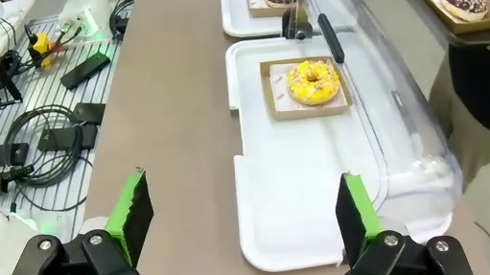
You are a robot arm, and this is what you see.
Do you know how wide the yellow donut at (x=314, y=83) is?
9.1 centimetres
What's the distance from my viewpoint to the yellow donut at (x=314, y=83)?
59.6 centimetres
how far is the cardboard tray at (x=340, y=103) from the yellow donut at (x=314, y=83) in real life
5.8 centimetres
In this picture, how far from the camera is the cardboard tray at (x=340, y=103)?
58.4 centimetres
